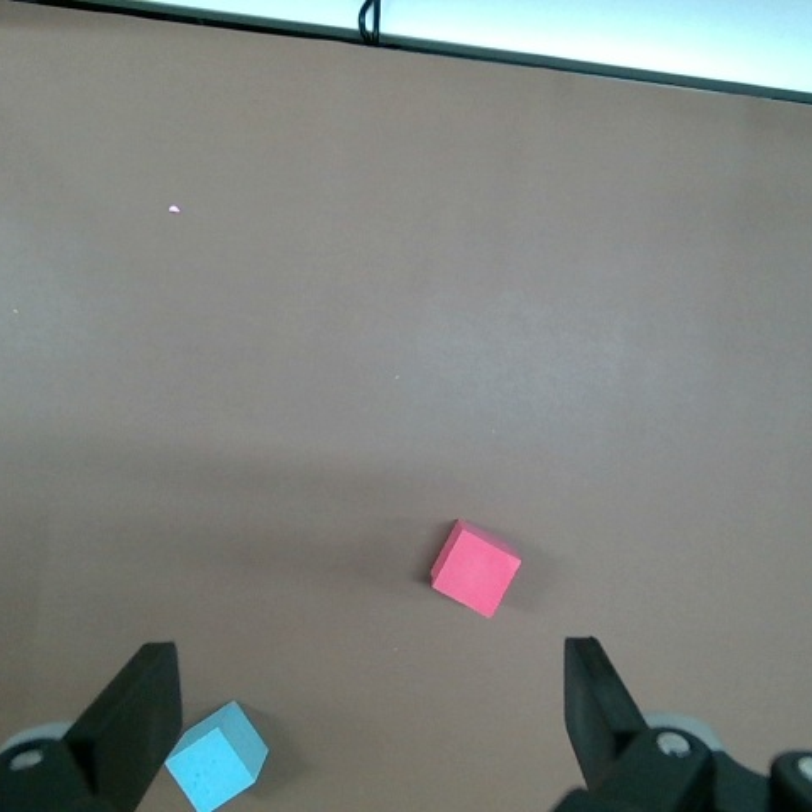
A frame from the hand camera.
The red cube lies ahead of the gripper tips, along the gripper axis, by 40.1 centimetres.
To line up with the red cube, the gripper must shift right.
